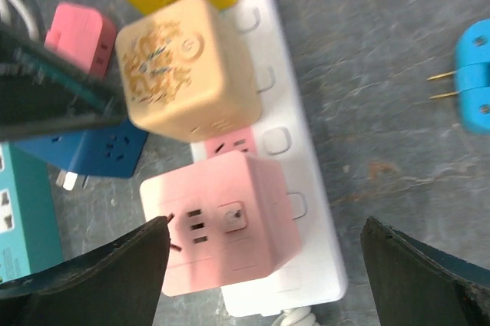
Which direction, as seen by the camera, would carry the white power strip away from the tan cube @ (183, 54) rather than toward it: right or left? right
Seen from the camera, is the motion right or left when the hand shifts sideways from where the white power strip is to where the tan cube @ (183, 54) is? left
